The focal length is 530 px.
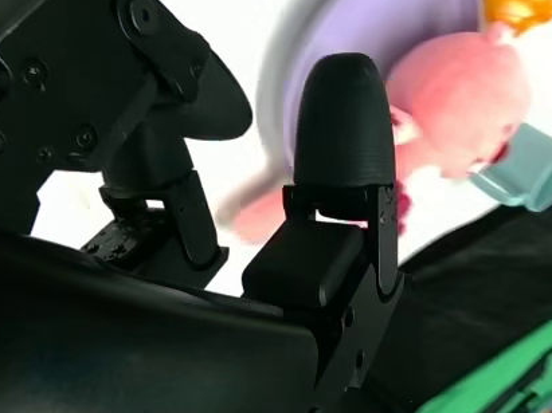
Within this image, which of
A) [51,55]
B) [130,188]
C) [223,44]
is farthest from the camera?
[223,44]

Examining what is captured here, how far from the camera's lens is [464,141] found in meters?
0.360

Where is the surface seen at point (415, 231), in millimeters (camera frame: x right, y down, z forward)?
(163, 29, 607)

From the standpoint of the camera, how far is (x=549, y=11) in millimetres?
427

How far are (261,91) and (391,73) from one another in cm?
10.8

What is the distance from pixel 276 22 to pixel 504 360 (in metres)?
0.793

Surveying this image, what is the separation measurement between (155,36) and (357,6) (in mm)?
304

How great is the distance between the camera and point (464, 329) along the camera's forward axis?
910 millimetres

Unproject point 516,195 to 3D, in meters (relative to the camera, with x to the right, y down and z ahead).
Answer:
(0.242, -0.012, 0.512)

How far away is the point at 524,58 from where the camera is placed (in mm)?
534

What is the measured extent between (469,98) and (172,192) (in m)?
0.287

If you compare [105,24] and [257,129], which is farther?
[257,129]

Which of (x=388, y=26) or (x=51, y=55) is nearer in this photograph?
(x=51, y=55)

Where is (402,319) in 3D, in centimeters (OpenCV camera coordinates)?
(22.5, 20.2, 92.5)

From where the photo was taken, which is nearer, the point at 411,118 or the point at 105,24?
the point at 105,24

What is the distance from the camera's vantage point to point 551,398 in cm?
133.7

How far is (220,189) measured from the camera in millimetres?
383

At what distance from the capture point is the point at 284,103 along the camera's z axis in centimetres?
37.6

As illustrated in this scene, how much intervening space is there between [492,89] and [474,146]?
1.62 inches

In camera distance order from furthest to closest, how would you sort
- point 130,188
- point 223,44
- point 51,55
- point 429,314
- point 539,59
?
point 429,314 > point 539,59 > point 223,44 > point 130,188 > point 51,55

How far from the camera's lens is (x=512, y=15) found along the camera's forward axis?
418 mm

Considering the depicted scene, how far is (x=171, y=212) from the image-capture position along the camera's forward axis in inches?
4.83

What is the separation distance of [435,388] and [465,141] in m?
0.617
